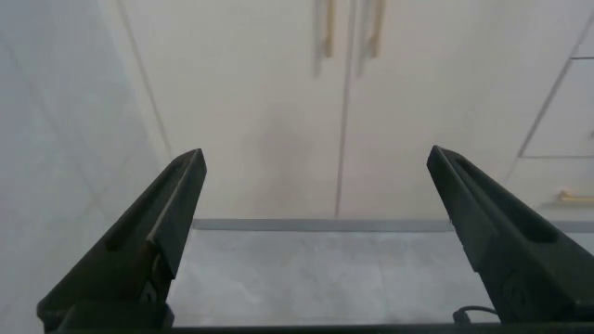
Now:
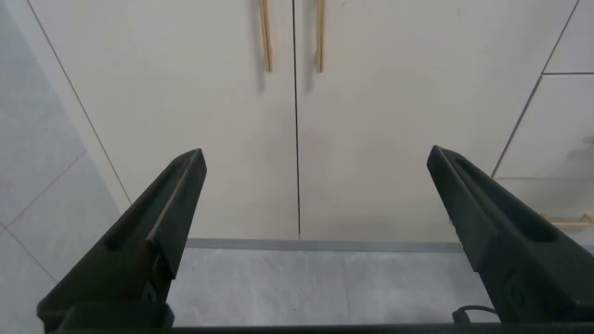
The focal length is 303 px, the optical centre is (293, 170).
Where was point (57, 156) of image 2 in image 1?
[126, 137]
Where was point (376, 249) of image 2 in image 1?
[404, 229]
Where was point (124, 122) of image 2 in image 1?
[188, 105]
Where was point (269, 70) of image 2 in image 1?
[328, 56]
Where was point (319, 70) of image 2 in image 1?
[373, 56]
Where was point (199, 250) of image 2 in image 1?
[237, 233]
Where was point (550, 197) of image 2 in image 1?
[572, 175]
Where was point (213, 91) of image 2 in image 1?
[274, 76]
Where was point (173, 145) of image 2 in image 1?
[230, 127]
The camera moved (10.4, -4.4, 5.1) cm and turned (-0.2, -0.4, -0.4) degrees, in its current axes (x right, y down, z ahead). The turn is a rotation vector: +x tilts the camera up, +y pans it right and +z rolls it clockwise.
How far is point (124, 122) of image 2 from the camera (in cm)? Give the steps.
Same point in image 1: (188, 105)
Lens distortion: small
Without the rotation = (188, 105) rotated by (0.2, 0.4, 0.4) degrees = (191, 103)
Parallax in x = 191 − 124 = 67 px
Pixels from centre = 191 − 293 = -102 px
Depth = (focal length × move right − pixels from centre × move ahead) ÷ parallax = (303 × 10.4 − (-102) × 5.1) ÷ 67 = (3151.2 − (-520.2)) ÷ 67 = 3671.4 ÷ 67 = 54.8 cm
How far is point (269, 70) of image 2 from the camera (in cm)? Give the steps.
Same point in image 1: (328, 56)
Lens distortion: small
Without the rotation = (328, 56) rotated by (0.2, 0.4, 0.4) degrees = (331, 55)
Parallax in x = 331 − 269 = 62 px
Pixels from centre = 331 − 293 = 38 px
Depth = (focal length × move right − pixels from centre × move ahead) ÷ parallax = (303 × 10.4 − 38 × 5.1) ÷ 62 = (3151.2 − 193.8) ÷ 62 = 2957.4 ÷ 62 = 47.7 cm
